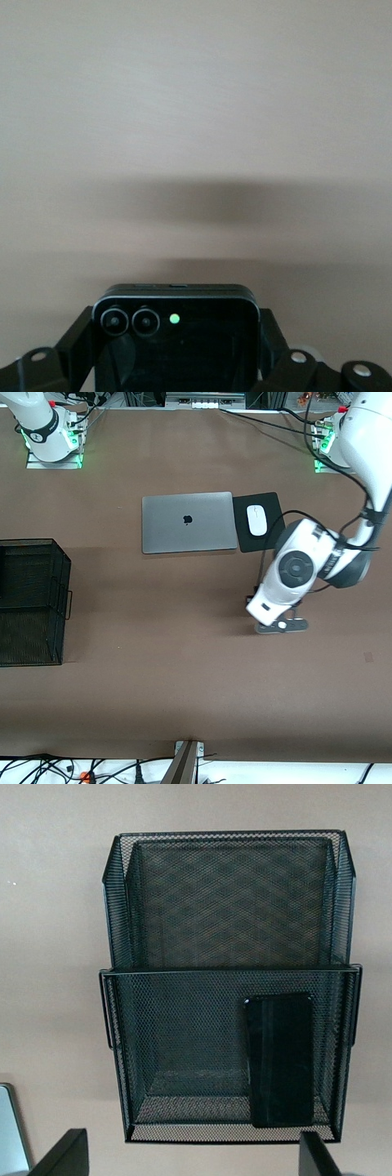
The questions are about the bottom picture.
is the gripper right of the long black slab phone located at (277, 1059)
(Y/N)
N.
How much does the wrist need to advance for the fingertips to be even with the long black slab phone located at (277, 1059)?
8.7 in.
